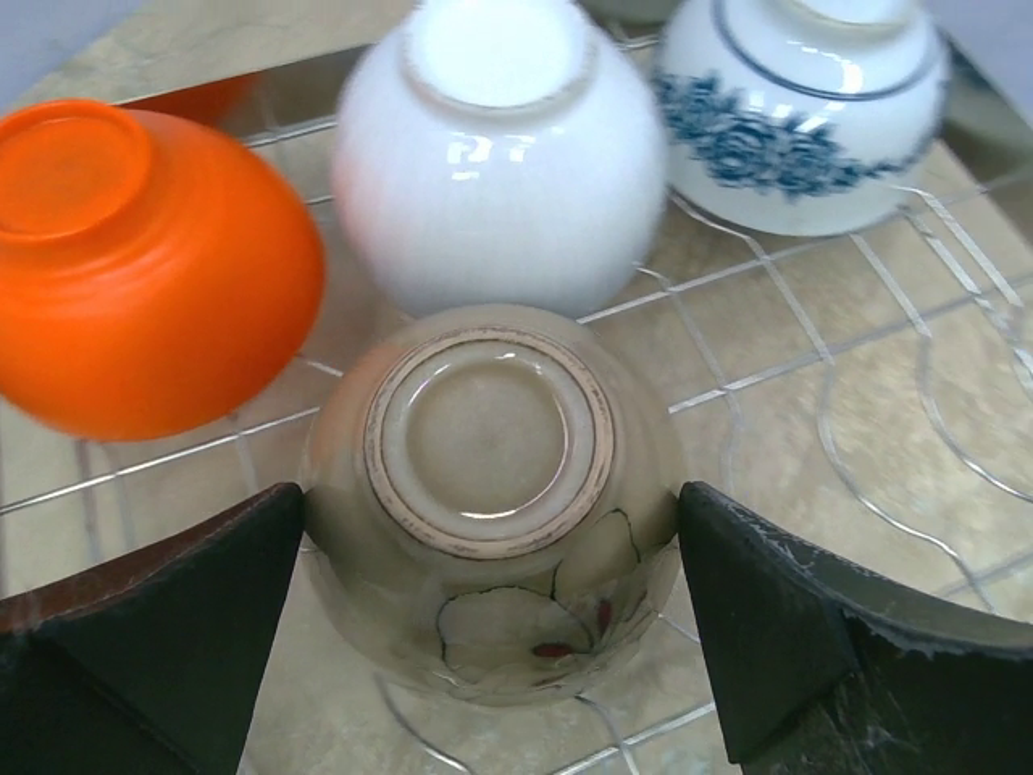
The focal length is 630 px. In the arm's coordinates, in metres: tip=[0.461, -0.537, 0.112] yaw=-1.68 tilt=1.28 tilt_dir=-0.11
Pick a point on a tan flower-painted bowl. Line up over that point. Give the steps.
Tan flower-painted bowl: pixel (493, 467)
Spot straight below the gripper: (489, 498)
Offset right in the picture ≈ 0.001 m
Offset up in the picture ≈ 0.001 m
Picture right, in the arm's axes = (cos(yaw), sin(yaw)) = (cos(-1.68), sin(-1.68)) = (-0.109, -0.994)
Picture up, in the arm's axes = (-sin(yaw), cos(yaw)) = (0.994, -0.109)
Move = offset right × picture right + offset up × picture up = 0.001 × (-0.109, -0.994) + 0.001 × (0.994, -0.109) = (0.001, -0.001) m
Target = tip + move = (0.461, -0.537) + (0.001, -0.001) = (0.462, -0.538) m
Distance to move = √(0.001² + (-0.001)²) = 0.001 m
Lined up before moving (within 0.02 m)? 0.001 < 0.02, so yes
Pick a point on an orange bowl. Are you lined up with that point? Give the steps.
Orange bowl: pixel (163, 257)
Spot straight below the gripper: (489, 498)
Offset right in the picture ≈ -0.086 m
Offset up in the picture ≈ 0.061 m
Picture right, in the arm's axes = (cos(yaw), sin(yaw)) = (cos(-1.68), sin(-1.68)) = (-0.109, -0.994)
Picture up, in the arm's axes = (-sin(yaw), cos(yaw)) = (0.994, -0.109)
Move = offset right × picture right + offset up × picture up = -0.086 × (-0.109, -0.994) + 0.061 × (0.994, -0.109) = (0.070, 0.079) m
Target = tip + move = (0.461, -0.537) + (0.070, 0.079) = (0.531, -0.458) m
Distance to move = √(0.070² + 0.079²) = 0.106 m
Lined up (within 0.02 m)? 0.106 ≥ 0.02, so no
